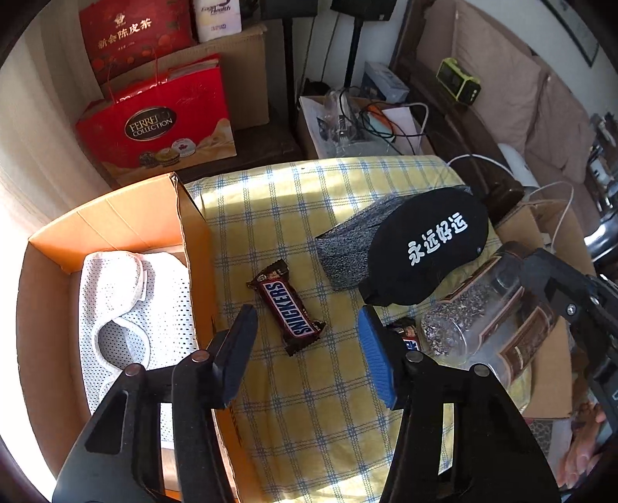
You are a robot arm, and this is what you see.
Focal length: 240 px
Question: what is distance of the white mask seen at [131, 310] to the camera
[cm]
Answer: 17.7cm.

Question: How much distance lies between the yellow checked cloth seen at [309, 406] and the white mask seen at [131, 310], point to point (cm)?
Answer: 18.8cm.

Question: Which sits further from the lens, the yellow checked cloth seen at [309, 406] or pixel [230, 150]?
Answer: Pixel [230, 150].

